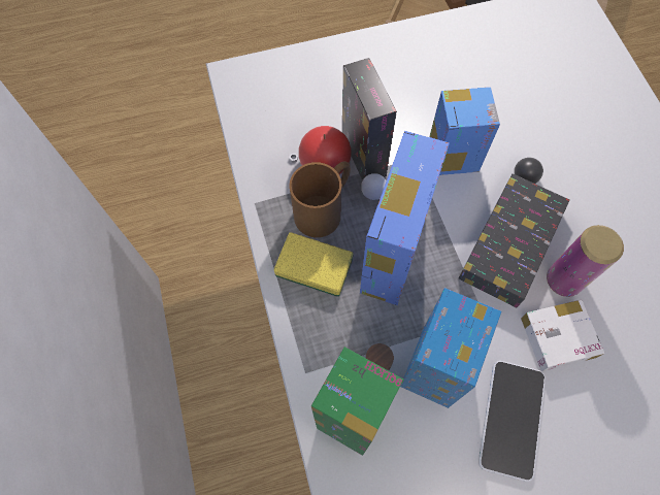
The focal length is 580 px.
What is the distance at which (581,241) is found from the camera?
72.0cm

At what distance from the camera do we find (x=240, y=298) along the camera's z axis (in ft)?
5.678

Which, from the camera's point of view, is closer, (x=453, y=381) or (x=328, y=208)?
(x=453, y=381)

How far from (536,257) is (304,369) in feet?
1.176

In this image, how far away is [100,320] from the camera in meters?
1.115

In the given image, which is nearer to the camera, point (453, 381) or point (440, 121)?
point (453, 381)

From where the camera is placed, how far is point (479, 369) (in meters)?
0.625

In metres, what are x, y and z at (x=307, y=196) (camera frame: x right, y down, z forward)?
(-0.034, -0.078, 0.885)

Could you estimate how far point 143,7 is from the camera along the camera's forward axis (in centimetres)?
219.2

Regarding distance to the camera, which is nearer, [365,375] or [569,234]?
[365,375]

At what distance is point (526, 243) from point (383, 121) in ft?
0.881

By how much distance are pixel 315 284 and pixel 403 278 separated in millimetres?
144

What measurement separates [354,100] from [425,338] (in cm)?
34.6

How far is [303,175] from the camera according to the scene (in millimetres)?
825

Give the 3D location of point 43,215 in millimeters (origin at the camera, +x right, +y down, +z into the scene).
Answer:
(-476, -54, 964)

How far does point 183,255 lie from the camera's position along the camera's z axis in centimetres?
178.8

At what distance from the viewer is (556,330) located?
2.555 ft
